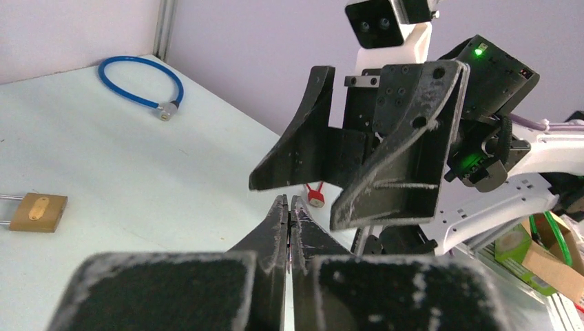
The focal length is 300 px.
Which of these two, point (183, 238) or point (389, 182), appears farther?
point (183, 238)

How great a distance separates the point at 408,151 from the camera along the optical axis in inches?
7.09

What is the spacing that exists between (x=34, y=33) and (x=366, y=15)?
635mm

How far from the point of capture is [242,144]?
695 mm

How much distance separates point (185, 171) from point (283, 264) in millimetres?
534

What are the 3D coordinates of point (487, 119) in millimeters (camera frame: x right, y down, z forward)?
(175, -42, 266)

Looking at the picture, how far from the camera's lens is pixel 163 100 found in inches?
27.12

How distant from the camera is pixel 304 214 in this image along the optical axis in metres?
0.12

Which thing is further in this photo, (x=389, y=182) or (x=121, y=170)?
(x=121, y=170)

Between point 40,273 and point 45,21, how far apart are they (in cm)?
47.0

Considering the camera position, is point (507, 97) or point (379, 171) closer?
point (379, 171)

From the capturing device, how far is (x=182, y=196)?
517 mm

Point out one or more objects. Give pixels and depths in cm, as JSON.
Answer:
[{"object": "small red tag", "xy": [315, 198], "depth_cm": 63.8}]

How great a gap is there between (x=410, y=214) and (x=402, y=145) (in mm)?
51

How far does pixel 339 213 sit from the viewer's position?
0.15 meters

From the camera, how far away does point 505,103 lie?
263 millimetres

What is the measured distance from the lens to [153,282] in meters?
0.03

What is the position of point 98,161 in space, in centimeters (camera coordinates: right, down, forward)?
(-33.0, -0.8, 49.6)
